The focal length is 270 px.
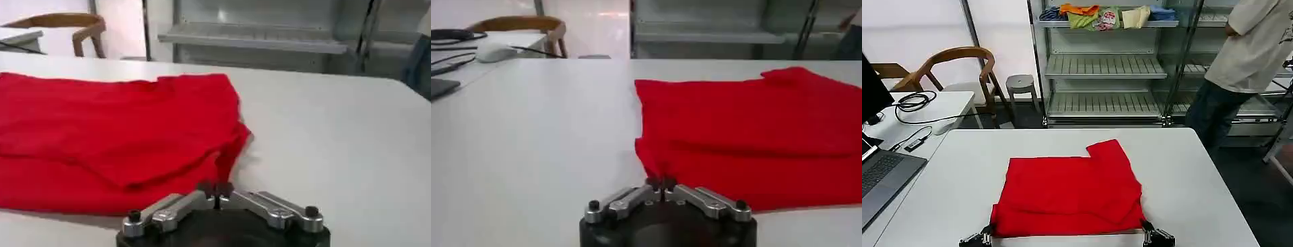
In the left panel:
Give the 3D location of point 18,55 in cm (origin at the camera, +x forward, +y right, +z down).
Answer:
(71.6, -53.7, -18.5)

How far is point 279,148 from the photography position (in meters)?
0.35

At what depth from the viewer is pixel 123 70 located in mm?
625

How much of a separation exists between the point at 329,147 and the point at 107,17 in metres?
2.02

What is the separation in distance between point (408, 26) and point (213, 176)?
1.24m

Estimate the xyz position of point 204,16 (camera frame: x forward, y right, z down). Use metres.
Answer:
(1.621, -0.065, -0.638)

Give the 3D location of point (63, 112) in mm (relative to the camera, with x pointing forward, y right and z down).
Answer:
(403, -232, -17)

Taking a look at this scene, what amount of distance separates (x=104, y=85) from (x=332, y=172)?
425 millimetres

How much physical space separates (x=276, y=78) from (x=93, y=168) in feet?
1.44

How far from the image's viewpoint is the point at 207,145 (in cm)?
33.4

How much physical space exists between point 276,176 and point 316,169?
0.05 meters

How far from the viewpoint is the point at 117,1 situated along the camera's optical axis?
1.89 meters

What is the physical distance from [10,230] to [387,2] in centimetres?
133.3

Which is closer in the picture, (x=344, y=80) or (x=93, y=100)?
(x=93, y=100)

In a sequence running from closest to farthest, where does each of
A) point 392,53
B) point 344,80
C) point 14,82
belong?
1. point 14,82
2. point 344,80
3. point 392,53

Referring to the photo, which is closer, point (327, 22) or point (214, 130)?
point (214, 130)

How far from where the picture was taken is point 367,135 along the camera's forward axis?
38.8 cm

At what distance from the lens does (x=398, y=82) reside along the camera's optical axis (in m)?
0.60

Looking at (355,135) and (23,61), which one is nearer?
(355,135)

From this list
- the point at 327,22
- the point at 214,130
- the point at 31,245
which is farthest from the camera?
the point at 327,22

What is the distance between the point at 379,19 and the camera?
43.17 inches

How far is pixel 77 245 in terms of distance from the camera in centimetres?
21.2

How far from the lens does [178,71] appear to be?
63.2 cm
